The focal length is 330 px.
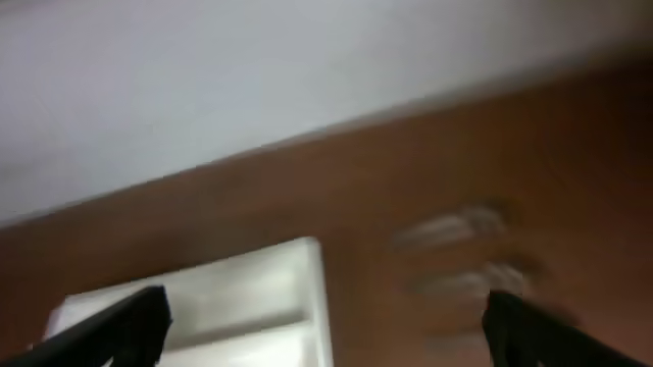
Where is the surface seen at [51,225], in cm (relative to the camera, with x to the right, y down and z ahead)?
(-61.0, 9.8, 73.4)

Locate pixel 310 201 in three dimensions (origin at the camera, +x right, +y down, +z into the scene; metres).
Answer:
(-0.023, 0.034, 0.591)

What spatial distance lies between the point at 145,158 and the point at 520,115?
2.417ft

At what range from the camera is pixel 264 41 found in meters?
0.517

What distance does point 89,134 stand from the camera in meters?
0.632

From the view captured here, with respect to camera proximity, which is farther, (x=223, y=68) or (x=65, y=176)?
(x=65, y=176)

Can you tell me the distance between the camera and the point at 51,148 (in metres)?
0.654

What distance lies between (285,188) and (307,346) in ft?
0.934

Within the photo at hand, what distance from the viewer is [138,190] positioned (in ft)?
2.407

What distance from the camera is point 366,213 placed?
0.547 metres

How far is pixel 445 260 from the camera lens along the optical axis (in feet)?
1.533

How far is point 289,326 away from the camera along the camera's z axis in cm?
46.2

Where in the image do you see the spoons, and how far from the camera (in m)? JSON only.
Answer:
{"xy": [449, 224], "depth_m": 0.498}

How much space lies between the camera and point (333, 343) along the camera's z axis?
1.442 ft

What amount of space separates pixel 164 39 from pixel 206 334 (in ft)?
1.487

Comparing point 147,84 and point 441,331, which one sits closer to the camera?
point 441,331

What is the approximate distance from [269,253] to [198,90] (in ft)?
1.021

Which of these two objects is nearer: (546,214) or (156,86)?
(546,214)
